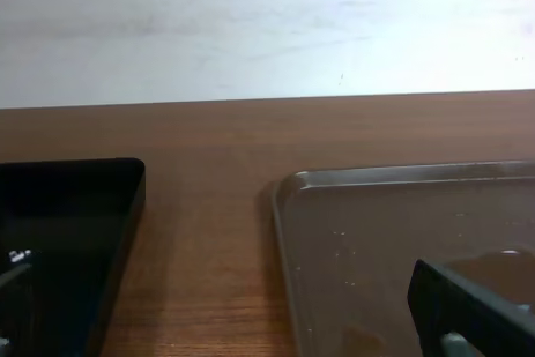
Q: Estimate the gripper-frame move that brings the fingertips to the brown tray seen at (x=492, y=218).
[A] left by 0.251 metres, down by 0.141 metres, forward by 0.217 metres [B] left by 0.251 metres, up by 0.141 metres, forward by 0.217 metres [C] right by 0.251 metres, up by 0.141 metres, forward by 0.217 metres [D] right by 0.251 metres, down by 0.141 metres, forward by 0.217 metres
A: [D] right by 0.251 metres, down by 0.141 metres, forward by 0.217 metres
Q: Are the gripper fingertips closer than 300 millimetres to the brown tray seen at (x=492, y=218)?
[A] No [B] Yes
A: [A] No
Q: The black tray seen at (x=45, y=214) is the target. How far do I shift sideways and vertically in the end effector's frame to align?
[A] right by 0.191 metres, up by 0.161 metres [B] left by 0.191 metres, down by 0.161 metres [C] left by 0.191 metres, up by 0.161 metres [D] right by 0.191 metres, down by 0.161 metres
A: [B] left by 0.191 metres, down by 0.161 metres
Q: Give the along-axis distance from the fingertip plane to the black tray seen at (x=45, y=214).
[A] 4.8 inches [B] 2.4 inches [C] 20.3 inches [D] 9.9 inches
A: [D] 9.9 inches
